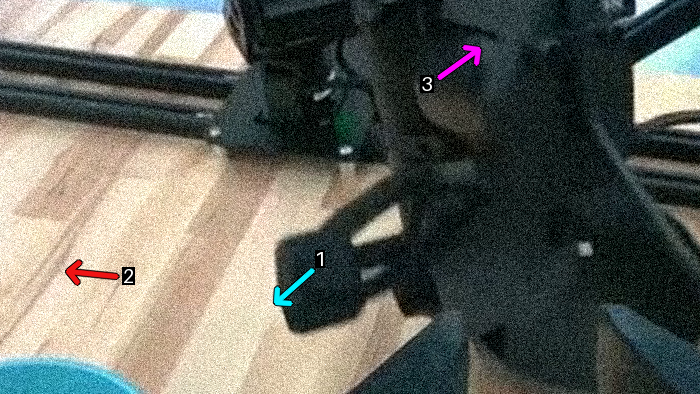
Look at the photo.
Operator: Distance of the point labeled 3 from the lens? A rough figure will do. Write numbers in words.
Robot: twenty centimetres
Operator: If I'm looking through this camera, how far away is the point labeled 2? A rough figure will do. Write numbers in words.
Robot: forty-nine centimetres
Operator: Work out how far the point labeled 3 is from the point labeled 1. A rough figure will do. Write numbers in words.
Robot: twenty-nine centimetres
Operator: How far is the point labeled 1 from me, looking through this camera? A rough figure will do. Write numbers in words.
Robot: forty-six centimetres
